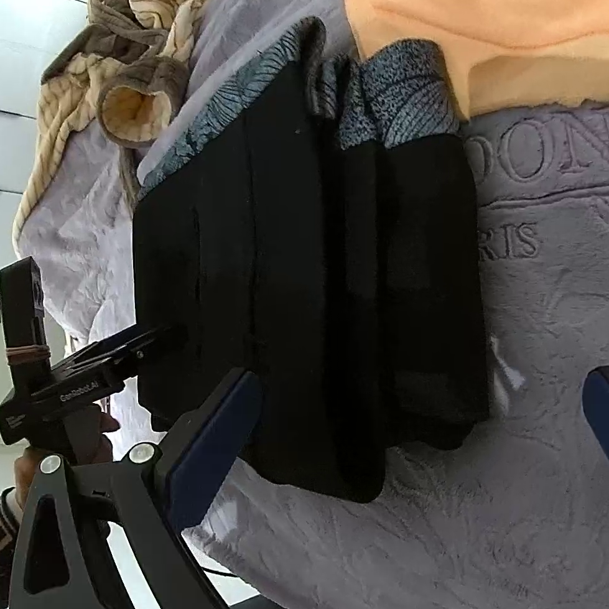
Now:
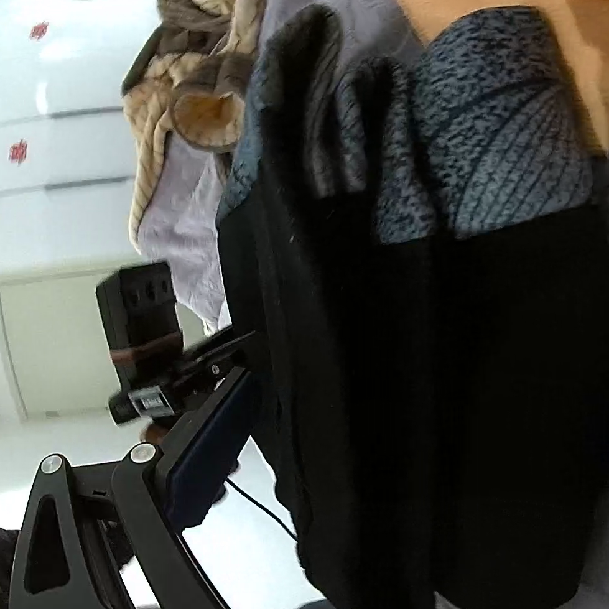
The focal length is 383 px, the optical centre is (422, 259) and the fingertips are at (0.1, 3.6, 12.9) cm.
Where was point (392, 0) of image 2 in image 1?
[344, 29]
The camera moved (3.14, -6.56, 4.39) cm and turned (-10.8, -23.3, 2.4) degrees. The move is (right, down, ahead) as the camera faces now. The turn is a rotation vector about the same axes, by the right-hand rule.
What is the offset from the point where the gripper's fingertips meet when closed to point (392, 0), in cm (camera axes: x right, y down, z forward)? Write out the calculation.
Same point in image 1: (344, 29)
Lens distortion: too large to triangulate
Depth ~ 11.3 cm
Right of the camera ~ -1.0 cm
Down from the camera ~ -9.2 cm
From the fingertips = (right, down, depth) - fingertips = (-1.0, -9.2, 11.3) - (0.1, 3.6, 12.9) = (-1.1, -12.8, -1.6) cm
Is that point where the fingertips would close? no
